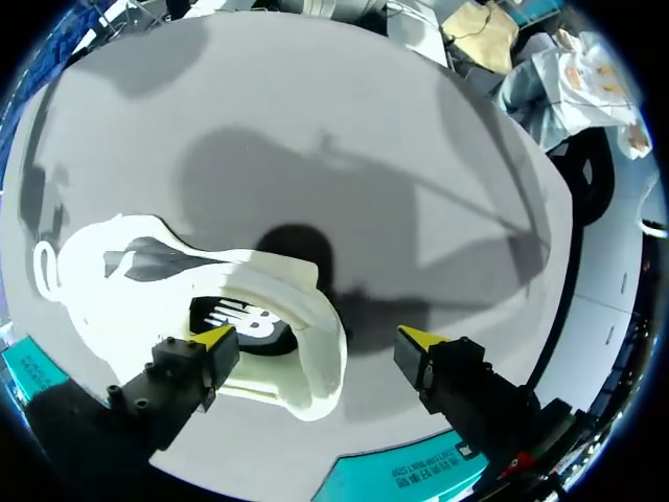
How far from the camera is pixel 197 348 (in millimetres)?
69

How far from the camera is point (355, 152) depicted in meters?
0.19

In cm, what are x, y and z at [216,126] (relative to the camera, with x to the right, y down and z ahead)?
(-10.2, -11.4, 16.2)

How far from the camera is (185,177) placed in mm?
163

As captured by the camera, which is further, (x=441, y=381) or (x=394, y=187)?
(x=394, y=187)

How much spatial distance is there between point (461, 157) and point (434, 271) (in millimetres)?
143

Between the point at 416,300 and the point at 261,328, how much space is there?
16.1cm

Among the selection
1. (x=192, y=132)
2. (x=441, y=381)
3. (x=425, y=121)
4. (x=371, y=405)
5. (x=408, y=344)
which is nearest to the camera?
(x=441, y=381)

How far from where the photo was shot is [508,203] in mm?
243

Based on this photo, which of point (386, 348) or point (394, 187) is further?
point (386, 348)

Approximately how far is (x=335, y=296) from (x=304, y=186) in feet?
0.34

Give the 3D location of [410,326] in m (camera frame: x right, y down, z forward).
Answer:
(0.093, 0.086, 0.227)

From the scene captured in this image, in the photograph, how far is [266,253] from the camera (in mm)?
179

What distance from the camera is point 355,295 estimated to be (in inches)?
8.21

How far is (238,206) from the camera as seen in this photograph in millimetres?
177

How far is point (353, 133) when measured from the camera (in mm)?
188

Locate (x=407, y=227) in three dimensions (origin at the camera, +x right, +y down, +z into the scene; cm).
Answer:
(7.9, -2.3, 21.1)

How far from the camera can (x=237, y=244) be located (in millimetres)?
181

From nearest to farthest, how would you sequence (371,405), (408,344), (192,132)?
(408,344) < (192,132) < (371,405)

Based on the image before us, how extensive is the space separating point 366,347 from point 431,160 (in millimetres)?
214

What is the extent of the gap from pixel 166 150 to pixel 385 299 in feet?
0.87

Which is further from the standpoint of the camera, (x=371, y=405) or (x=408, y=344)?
(x=371, y=405)

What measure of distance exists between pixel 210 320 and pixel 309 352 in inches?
3.85
